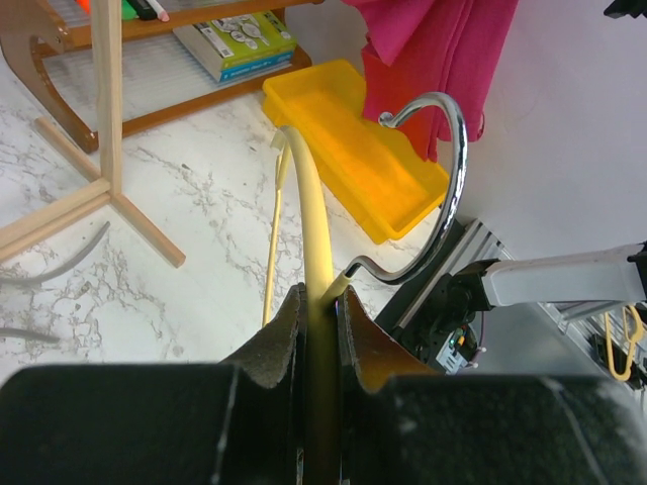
Q1. Where along the depth axis is pixel <530, 278>, counting from the camera in cm?
A1. About 53.6 centimetres from the camera.

Q2. How far apart are pixel <333, 173> and pixel <397, 75> in real space, point to point in cm?
A2. They're about 20.1 centimetres apart.

Q3. Q: distance between pixel <597, 295> and pixel <578, 23> in cm?
A3. Around 44.6 centimetres, point to point.

Q4. How far from pixel <541, 44> is pixel <530, 278> in cm?
A4. 41.7 centimetres

Q5. which one closer to camera, pixel <397, 75> or pixel <597, 295>?
A5. Pixel <597, 295> is nearer the lens.

Q6. Pixel <578, 23> — depth in cm?
A6. About 62.5 centimetres from the camera.

